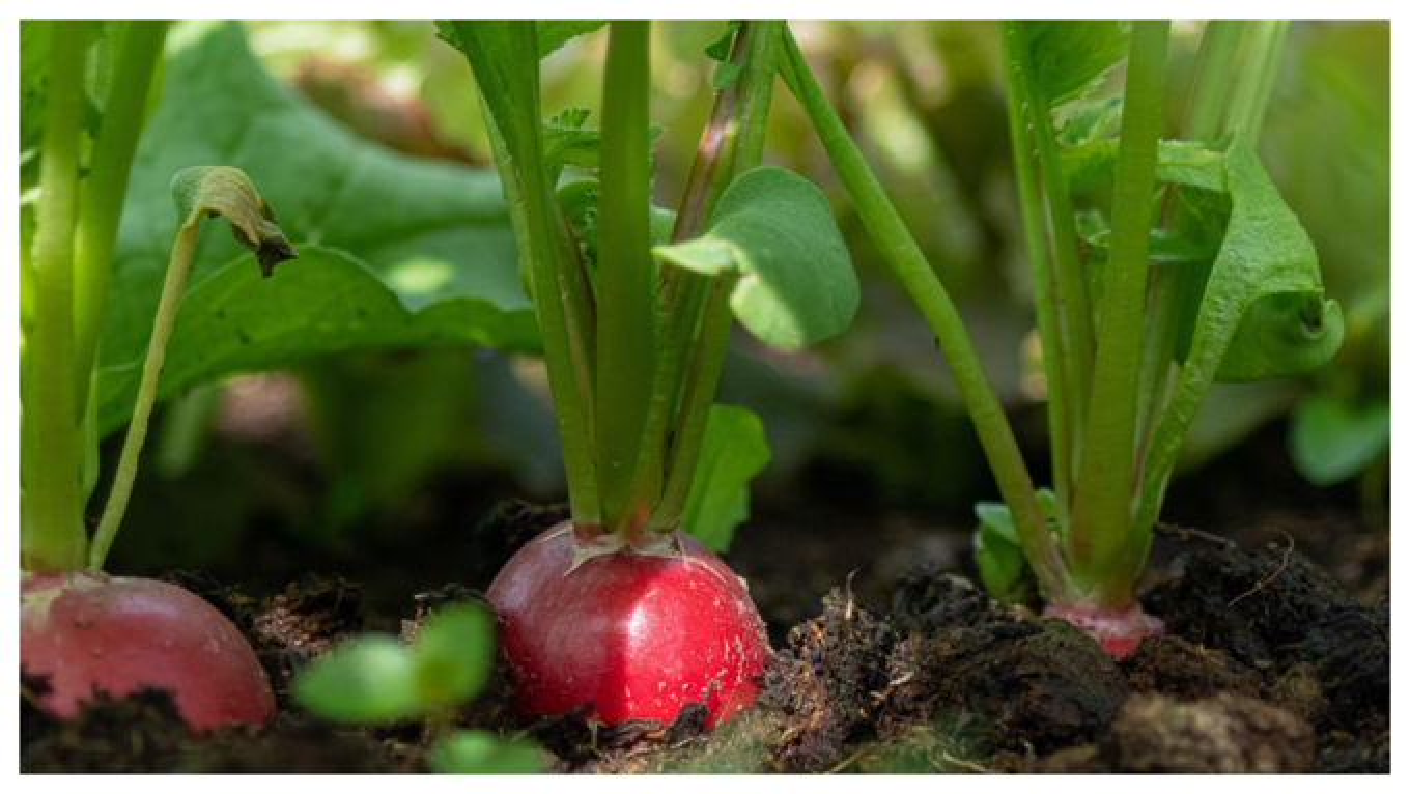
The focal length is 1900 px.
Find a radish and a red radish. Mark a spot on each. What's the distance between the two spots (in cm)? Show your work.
Radish: at (647, 376), depth ≈ 21.1 cm
Red radish: at (627, 629), depth ≈ 20.1 cm
Difference in the image plane ≈ 2.7 cm
Depth difference = 21.1 - 20.1 = 1.0 cm
Straight-line distance = sqrt(difference in the image plane^2 + depth difference^2) = sqrt(2.7^2 + 1.0^2) = 2.9 cm
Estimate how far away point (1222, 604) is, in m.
0.22
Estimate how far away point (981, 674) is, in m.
0.20
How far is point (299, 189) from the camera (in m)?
0.31
